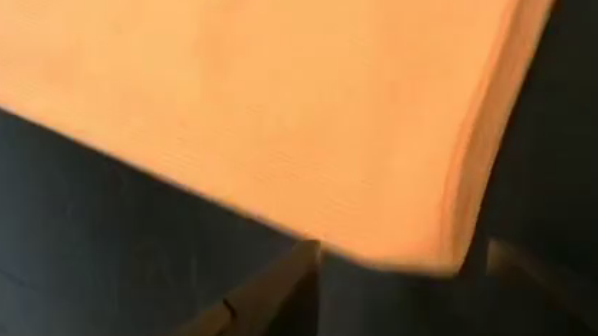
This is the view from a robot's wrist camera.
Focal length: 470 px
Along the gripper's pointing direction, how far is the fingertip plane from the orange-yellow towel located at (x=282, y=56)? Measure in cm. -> 9.1 cm.
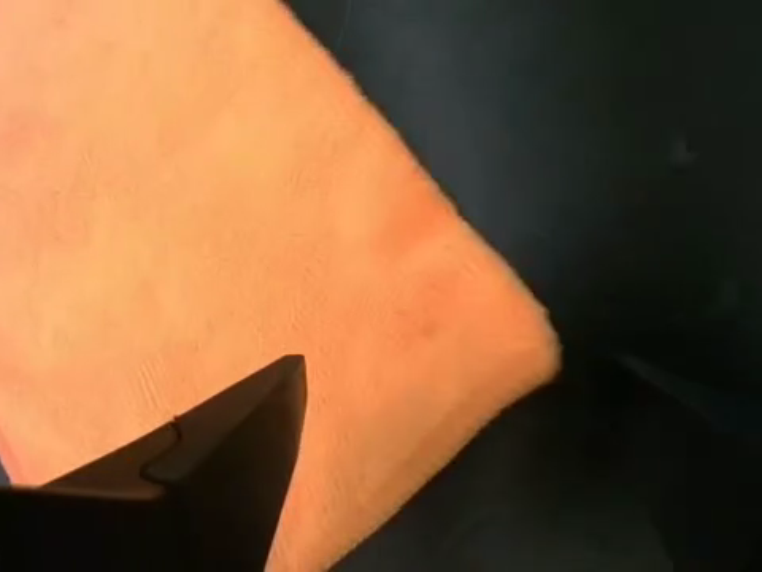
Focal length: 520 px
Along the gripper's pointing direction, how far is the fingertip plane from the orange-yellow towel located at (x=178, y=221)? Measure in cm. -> 3.7 cm.
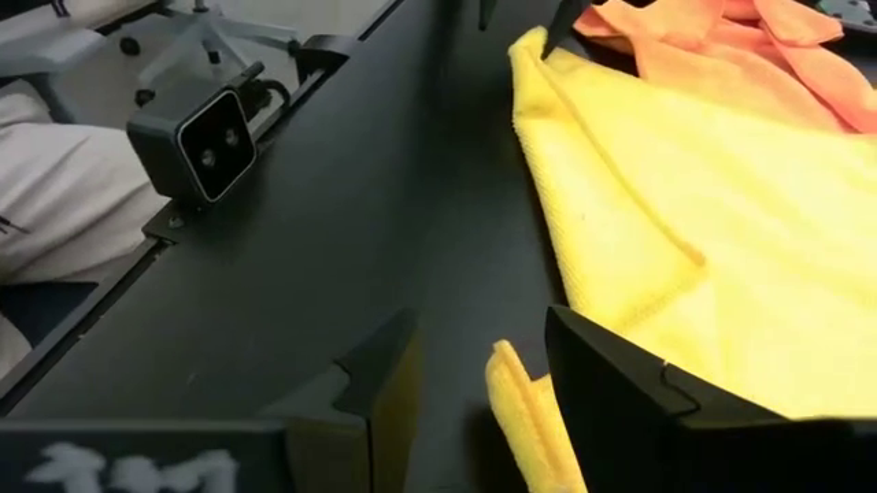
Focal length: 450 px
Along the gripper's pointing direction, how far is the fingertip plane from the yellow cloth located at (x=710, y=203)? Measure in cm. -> 16.2 cm.
